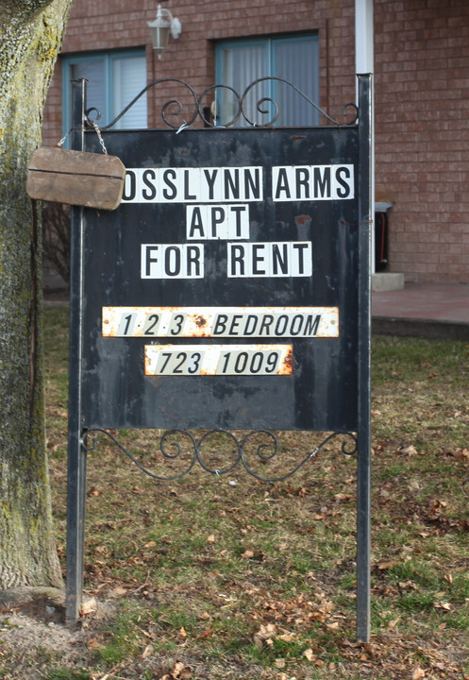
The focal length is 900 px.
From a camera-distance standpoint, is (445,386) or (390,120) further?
(390,120)

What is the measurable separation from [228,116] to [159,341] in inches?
474

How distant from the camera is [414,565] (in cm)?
399

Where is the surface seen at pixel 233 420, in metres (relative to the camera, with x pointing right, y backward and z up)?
(0.00, -3.35, -0.30)

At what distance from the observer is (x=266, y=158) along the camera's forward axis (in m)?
3.28

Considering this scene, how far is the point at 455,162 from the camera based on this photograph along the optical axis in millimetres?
12422

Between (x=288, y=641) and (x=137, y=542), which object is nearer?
(x=288, y=641)

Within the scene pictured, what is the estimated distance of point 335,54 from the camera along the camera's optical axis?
13094 millimetres

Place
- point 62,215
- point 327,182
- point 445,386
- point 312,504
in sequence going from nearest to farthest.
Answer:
1. point 327,182
2. point 312,504
3. point 445,386
4. point 62,215

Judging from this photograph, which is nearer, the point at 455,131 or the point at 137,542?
the point at 137,542

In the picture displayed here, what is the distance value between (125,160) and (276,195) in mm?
573

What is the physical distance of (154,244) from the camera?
3338mm

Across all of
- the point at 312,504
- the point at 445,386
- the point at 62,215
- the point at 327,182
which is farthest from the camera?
the point at 62,215

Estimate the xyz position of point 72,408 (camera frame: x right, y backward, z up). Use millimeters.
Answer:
(-610, -3369, -257)

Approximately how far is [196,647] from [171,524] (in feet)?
4.21

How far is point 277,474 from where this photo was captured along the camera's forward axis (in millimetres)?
5320

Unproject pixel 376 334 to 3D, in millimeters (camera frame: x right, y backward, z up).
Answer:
(1500, -9445, 55)

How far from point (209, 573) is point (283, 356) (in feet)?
4.03

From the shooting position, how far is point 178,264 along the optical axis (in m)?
3.33

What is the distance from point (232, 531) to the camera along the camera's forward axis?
4473 mm

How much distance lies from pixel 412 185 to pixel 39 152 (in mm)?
10163

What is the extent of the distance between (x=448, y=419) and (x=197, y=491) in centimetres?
209

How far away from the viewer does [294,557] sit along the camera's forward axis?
414 cm
